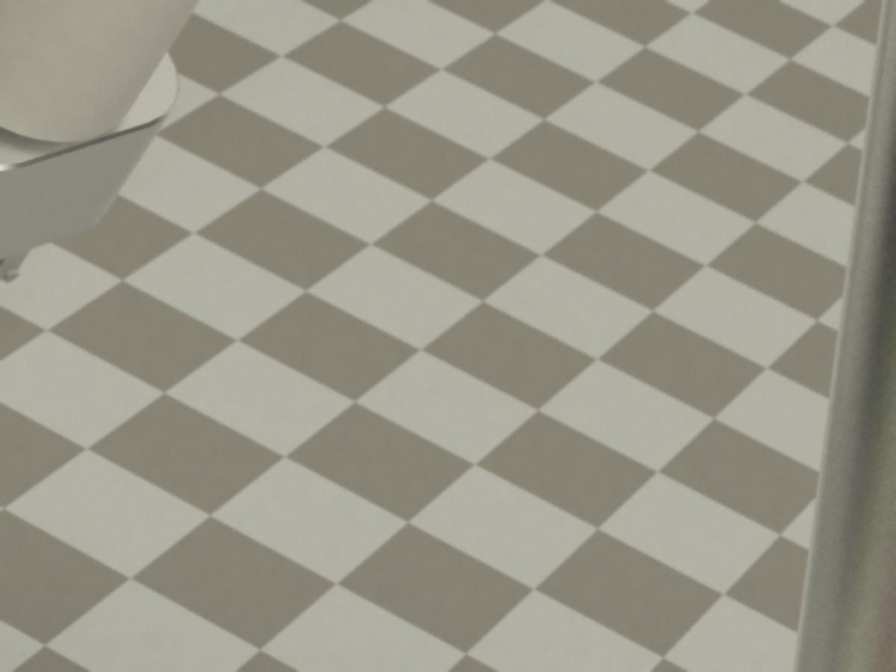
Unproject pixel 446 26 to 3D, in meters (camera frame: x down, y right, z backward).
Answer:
(-0.131, 0.000, -1.553)

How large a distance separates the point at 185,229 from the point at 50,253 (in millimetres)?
60

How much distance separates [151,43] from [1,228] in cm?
7.4

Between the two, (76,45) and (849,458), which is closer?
(849,458)

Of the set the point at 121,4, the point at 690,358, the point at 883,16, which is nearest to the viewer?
the point at 883,16

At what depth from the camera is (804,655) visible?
77.3 cm

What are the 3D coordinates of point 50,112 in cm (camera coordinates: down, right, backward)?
(-5.5, -9.7, -89.6)

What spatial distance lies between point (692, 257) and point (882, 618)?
69.4cm

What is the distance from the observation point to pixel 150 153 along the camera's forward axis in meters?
1.401

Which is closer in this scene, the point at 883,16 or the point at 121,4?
the point at 883,16

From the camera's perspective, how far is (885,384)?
73.5 cm

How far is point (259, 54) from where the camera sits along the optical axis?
148.9cm

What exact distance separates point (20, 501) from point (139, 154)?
27.5 cm

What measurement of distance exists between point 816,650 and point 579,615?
45.0cm

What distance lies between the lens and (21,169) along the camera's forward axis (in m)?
0.902

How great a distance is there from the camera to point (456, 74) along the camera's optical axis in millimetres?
1519

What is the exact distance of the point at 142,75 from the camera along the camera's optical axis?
0.899m

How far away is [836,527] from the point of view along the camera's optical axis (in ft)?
2.479

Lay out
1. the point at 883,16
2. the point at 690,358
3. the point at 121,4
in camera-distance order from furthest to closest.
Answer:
the point at 690,358 → the point at 121,4 → the point at 883,16

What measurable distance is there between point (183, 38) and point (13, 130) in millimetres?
588

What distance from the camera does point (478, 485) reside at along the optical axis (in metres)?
1.266

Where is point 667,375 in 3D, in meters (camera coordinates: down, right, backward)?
(0.014, 0.081, -1.359)
